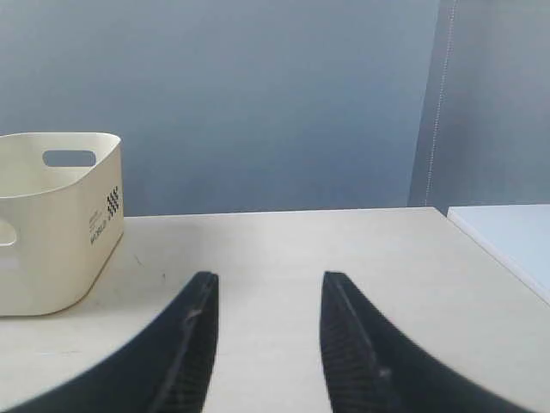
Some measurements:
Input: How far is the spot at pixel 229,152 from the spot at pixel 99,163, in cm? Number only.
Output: 48.8
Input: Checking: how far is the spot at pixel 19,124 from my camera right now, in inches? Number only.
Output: 35.8
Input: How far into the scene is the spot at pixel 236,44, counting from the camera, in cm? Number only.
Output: 88.8
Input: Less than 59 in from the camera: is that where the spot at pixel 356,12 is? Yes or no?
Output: yes
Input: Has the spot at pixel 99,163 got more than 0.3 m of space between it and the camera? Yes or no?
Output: yes
